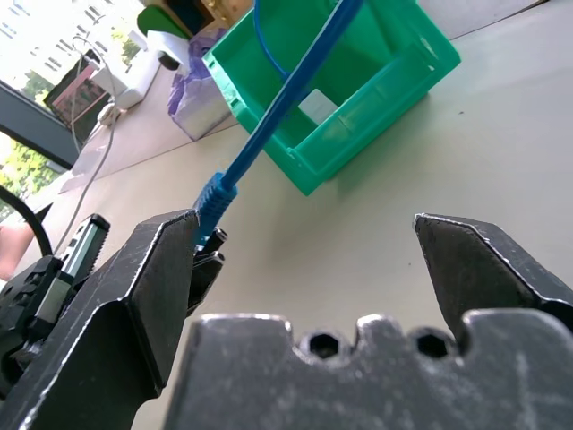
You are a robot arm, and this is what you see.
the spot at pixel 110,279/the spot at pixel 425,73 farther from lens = spot at pixel 425,73
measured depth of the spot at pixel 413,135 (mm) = 234
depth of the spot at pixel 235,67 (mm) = 314
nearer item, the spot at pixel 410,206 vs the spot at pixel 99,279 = spot at pixel 99,279
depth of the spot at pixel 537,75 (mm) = 200
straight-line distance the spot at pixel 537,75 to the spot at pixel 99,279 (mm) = 242
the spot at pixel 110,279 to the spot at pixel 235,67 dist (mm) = 291
